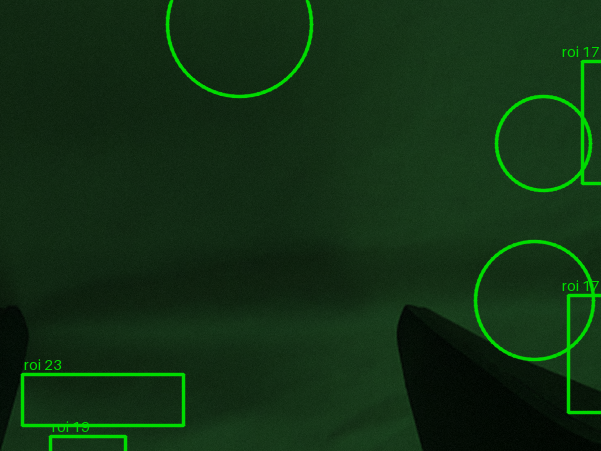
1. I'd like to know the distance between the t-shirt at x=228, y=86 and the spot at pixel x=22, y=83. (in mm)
approximately 43 mm
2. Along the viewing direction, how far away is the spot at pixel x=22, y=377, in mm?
approximately 148 mm
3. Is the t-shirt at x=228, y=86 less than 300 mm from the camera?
yep
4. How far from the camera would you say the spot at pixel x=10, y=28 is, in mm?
approximately 120 mm
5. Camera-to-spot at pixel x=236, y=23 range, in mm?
approximately 136 mm
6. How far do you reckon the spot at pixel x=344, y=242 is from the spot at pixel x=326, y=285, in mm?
approximately 12 mm
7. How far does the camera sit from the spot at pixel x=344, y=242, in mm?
approximately 167 mm
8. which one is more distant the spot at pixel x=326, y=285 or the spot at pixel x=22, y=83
the spot at pixel x=326, y=285
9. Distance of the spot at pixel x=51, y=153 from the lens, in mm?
approximately 132 mm
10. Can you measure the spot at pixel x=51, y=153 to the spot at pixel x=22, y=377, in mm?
approximately 57 mm
